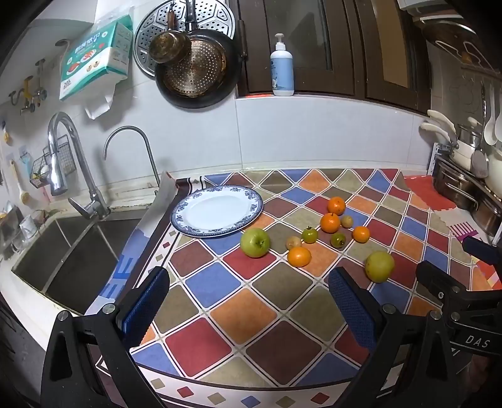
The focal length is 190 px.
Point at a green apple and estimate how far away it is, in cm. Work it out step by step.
Location: (255, 241)
Edges: (240, 242), (269, 242)
Span in pixels = 269 - 240 = 29 px
Actual span ≈ 4.9 cm
Depth = focal length · actual span / span in pixels = 190 · 4.9 / 29 = 32.1 cm
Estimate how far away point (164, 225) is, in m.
0.431
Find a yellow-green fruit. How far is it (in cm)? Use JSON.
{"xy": [379, 266], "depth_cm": 23.0}
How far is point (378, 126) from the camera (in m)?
0.454
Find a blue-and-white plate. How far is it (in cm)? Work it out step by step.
Location: (220, 210)
Edges: (171, 221), (262, 200)
Span in pixels = √((262 - 171)² + (221 - 200)²) = 93 px
Actual span ≈ 21.9 cm
Depth = focal length · actual span / span in pixels = 190 · 21.9 / 93 = 44.7 cm
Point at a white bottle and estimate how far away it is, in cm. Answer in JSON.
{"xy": [281, 60], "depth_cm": 37.7}
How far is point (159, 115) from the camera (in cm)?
45.9
